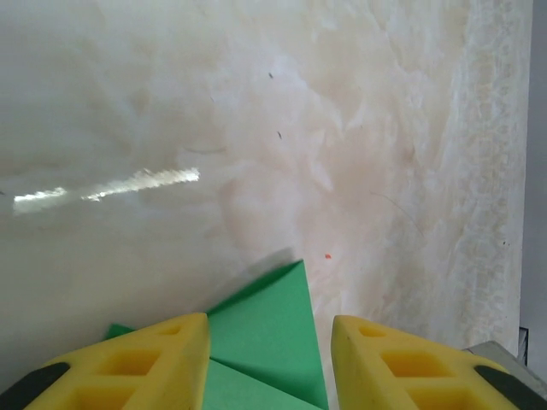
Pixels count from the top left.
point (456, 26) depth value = 9.1 in
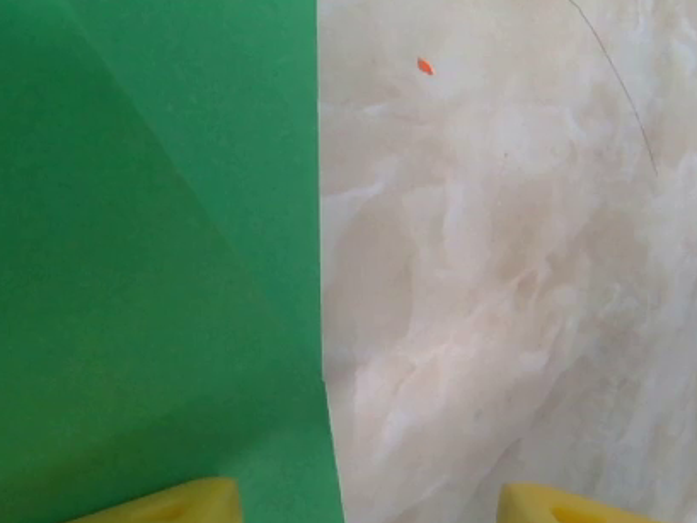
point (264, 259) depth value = 3.6 in
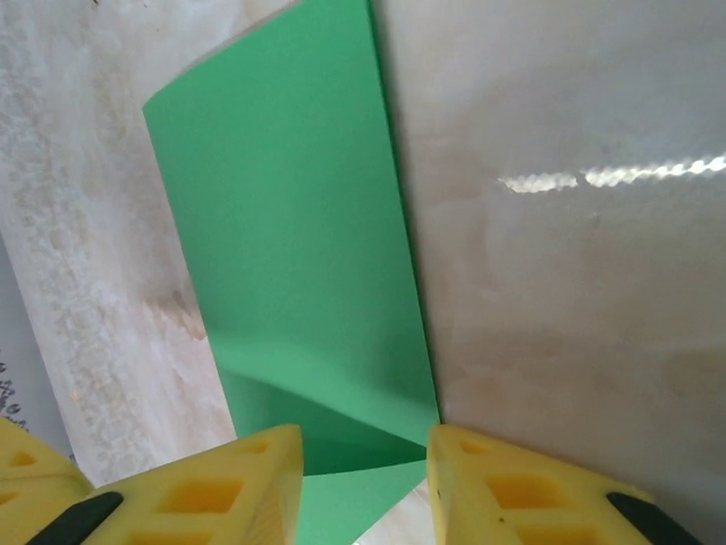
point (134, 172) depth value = 7.0 in
